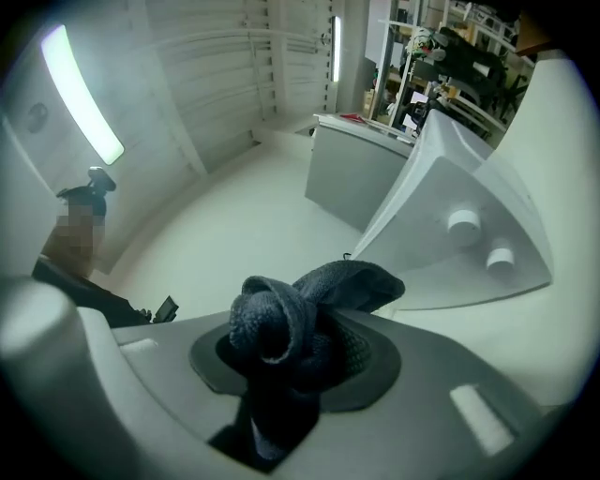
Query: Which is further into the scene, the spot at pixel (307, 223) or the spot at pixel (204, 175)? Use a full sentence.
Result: Seen from the camera, of the spot at pixel (307, 223) and the spot at pixel (204, 175) the further one is the spot at pixel (204, 175).
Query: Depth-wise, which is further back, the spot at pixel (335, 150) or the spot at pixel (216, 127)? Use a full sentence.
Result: Out of the spot at pixel (335, 150) and the spot at pixel (216, 127), the one further from the camera is the spot at pixel (216, 127).
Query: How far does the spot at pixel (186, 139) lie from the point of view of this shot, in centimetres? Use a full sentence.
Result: The spot at pixel (186, 139) sits 101.8 centimetres from the camera.
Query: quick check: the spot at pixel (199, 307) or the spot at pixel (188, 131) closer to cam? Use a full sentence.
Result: Looking at the spot at pixel (199, 307) and the spot at pixel (188, 131), what sits nearer the lens is the spot at pixel (199, 307).
